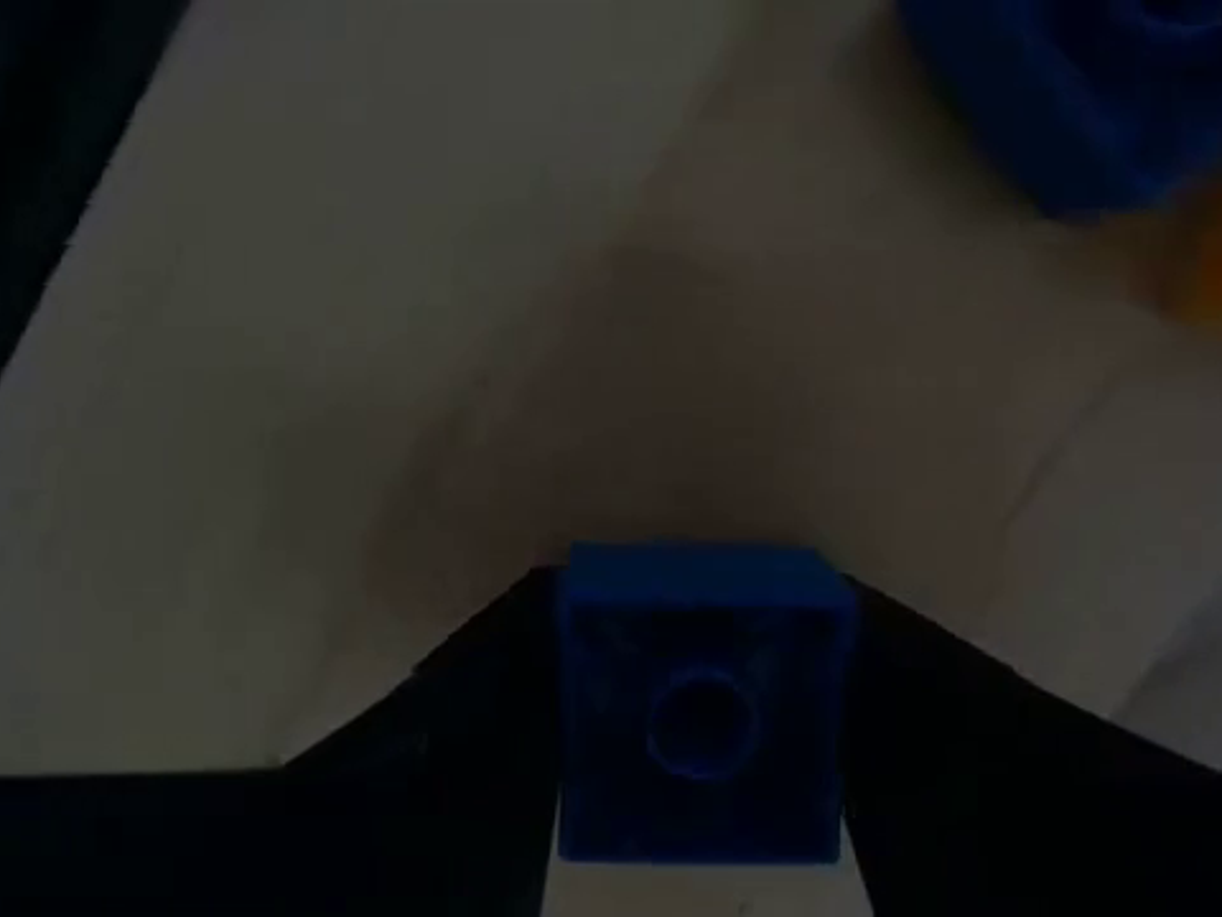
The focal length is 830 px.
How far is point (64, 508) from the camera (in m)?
0.100
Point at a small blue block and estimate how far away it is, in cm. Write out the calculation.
Location: (703, 625)
Edges: (563, 703), (838, 703)
Size in the image = 838 - 563 = 275 px
Physical size: about 2.8 cm
Depth = focal length * physical size / size in the image = 830 * 2.8 / 275 = 8.5 cm
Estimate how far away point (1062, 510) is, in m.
0.099
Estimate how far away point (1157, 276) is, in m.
0.093
